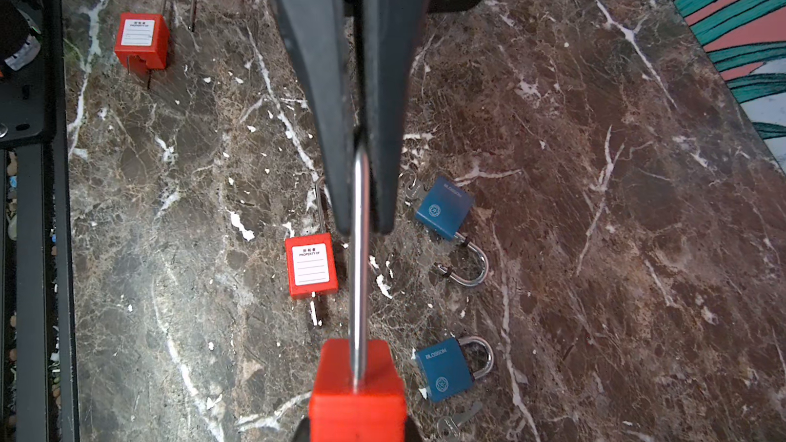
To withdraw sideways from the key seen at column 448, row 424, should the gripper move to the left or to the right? left
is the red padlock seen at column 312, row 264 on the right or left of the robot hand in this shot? left
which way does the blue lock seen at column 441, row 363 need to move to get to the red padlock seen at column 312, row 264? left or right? left
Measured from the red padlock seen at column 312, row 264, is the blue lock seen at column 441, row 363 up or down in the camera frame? down
